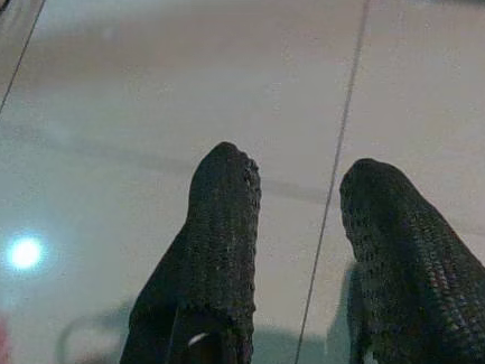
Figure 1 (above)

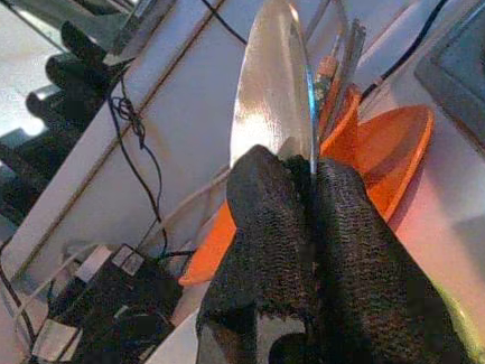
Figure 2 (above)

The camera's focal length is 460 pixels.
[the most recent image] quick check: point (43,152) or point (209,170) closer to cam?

point (209,170)

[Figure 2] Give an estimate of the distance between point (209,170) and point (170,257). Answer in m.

approx. 0.14 metres

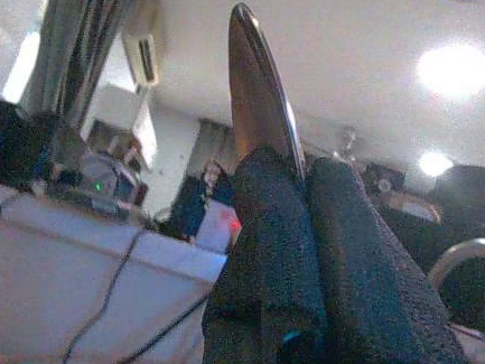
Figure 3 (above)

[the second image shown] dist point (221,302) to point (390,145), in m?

approx. 0.30 metres

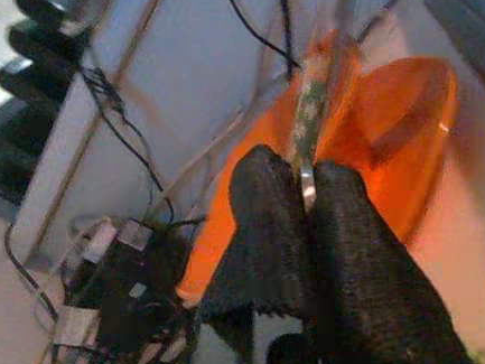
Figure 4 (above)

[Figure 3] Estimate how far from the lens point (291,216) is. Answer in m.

approx. 0.07 metres

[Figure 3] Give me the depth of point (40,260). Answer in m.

approx. 0.53 metres

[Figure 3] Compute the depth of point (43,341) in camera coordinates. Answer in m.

approx. 0.52 metres

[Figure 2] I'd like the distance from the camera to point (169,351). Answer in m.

approx. 0.22 metres

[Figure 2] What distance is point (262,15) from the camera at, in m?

approx. 0.15 metres

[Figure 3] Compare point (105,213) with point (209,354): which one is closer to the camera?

point (209,354)

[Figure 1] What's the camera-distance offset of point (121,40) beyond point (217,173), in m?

approx. 0.71 metres

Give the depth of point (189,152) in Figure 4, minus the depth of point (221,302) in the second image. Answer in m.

0.48 metres

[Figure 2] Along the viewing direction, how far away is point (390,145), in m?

approx. 0.34 metres

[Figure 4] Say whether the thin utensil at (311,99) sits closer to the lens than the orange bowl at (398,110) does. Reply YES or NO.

YES

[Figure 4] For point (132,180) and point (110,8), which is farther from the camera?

point (132,180)

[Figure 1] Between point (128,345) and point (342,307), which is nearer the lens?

point (128,345)

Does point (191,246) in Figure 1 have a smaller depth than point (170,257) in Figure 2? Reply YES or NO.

YES

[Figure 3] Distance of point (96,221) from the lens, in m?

approx. 0.53 metres

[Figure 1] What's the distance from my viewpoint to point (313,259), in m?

approx. 0.65 metres

